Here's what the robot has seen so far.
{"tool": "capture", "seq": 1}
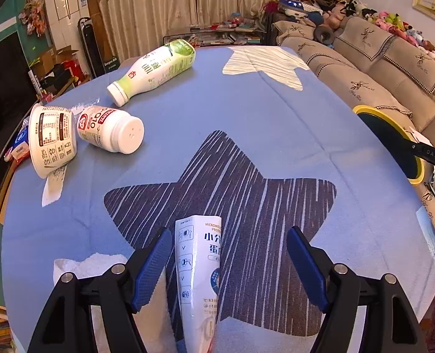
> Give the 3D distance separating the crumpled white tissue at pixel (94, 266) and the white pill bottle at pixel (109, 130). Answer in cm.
~12.7 cm
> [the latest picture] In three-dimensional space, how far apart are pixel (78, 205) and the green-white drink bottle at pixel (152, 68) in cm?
~20.9 cm
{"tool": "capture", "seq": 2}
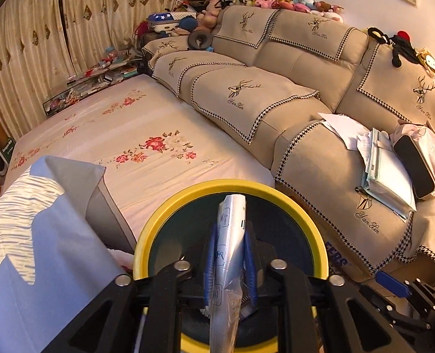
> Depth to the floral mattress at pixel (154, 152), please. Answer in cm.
~100.1 cm
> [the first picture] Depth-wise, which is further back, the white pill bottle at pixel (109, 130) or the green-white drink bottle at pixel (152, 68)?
the green-white drink bottle
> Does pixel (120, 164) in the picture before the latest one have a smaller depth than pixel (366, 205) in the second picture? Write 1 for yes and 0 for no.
1
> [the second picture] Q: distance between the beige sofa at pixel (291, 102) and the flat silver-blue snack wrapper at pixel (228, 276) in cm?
~91.1 cm
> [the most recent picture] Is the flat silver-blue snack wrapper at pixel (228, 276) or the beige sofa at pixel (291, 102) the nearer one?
the flat silver-blue snack wrapper
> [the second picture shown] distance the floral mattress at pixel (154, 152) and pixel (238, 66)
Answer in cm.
~83.0 cm
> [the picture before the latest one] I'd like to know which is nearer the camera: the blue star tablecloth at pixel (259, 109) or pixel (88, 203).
pixel (88, 203)
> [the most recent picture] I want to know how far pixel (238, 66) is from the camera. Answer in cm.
~119.0 cm
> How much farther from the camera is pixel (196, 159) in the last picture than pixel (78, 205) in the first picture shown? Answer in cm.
80.3 cm
